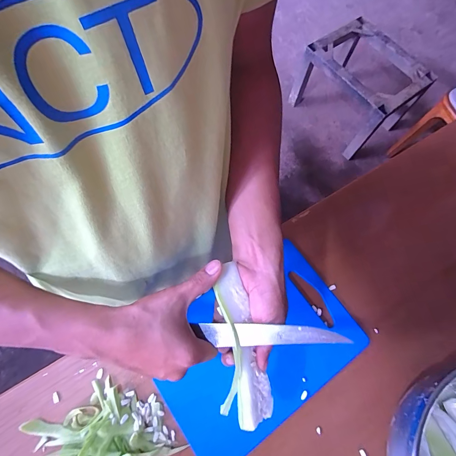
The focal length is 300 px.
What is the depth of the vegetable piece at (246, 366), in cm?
34.1
